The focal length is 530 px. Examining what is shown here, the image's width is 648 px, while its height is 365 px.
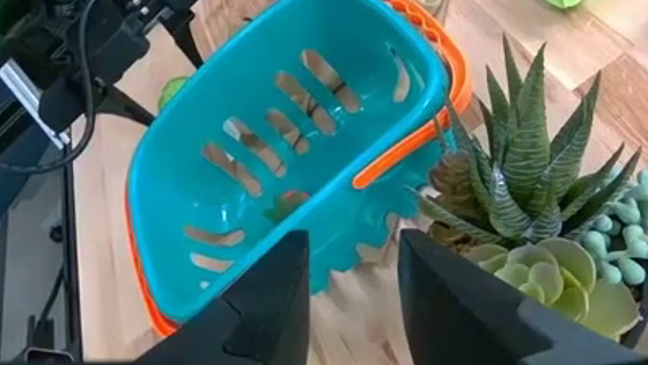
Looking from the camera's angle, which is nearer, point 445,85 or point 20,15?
point 445,85

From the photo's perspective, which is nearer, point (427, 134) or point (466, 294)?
point (466, 294)

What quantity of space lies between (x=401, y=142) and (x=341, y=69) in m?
0.16

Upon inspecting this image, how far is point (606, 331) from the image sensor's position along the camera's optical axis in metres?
0.21

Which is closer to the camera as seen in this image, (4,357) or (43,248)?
(4,357)

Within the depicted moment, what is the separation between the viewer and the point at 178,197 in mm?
395

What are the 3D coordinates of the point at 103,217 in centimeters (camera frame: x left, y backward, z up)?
(23.0, -54.4, -3.6)

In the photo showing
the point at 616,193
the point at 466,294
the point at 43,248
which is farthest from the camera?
the point at 43,248

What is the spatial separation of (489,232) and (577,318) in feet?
0.16

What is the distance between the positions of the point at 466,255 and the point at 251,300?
0.19m

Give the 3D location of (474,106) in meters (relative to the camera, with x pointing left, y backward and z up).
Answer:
(-0.101, -0.357, 0.051)

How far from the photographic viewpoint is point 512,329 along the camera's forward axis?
6.5cm

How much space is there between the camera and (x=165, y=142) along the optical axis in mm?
381

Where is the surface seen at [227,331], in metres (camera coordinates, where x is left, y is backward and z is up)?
(0.012, -0.065, -0.018)

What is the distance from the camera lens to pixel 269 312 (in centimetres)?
7.0

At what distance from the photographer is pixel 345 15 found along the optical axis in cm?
35.3

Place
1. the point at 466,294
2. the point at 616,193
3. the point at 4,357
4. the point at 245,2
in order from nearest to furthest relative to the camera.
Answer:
1. the point at 466,294
2. the point at 616,193
3. the point at 245,2
4. the point at 4,357

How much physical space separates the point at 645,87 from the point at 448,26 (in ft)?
0.47

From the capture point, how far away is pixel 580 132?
0.735 feet

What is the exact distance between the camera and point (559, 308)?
0.21 metres

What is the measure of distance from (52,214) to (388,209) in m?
2.34

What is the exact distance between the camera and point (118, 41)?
0.39 m

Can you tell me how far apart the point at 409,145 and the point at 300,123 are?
0.578 feet
